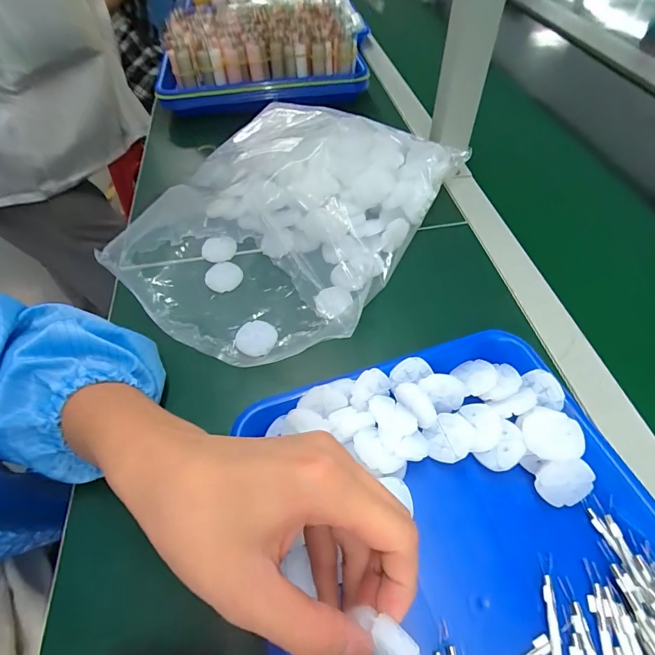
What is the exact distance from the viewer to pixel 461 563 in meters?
0.249

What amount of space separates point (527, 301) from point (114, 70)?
793mm

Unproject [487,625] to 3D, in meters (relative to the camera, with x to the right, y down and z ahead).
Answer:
(0.093, 0.173, 0.231)

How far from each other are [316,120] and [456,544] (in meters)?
0.420

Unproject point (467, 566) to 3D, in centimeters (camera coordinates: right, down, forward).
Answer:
(8.7, 14.9, 24.9)

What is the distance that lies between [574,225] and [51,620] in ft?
2.326

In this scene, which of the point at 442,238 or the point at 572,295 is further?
the point at 572,295

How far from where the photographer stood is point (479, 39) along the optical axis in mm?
421

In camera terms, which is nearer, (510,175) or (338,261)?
(338,261)

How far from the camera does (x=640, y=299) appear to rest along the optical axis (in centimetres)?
61.3

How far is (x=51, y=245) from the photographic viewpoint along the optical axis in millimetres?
723

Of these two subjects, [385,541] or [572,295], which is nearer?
[385,541]

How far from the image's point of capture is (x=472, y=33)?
0.414 m

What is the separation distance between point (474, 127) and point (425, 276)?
19.4cm

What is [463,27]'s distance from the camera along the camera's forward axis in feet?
1.342

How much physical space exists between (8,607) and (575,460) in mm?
439

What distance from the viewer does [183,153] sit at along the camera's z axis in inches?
25.91

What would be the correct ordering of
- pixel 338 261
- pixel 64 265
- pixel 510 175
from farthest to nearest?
pixel 64 265 > pixel 510 175 > pixel 338 261

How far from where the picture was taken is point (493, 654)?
22.3 cm

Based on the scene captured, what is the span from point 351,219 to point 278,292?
11.9 centimetres

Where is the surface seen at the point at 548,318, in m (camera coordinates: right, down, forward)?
(0.380, -0.016, 0.688)

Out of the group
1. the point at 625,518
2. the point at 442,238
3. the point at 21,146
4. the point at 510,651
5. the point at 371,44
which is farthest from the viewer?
the point at 371,44

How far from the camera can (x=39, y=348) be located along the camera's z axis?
0.864 ft
